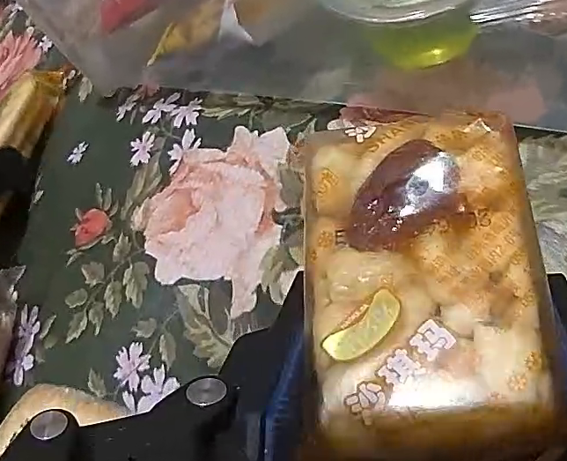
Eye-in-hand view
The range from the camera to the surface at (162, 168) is 18.4 centimeters.
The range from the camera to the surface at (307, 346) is 10.2 centimeters.
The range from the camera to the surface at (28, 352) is 17.2 centimeters.
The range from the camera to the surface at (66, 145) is 22.2 centimeters.
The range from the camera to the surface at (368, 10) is 11.7 centimeters.
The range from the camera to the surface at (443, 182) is 10.6 centimeters.
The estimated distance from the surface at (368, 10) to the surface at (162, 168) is 9.5 centimeters.
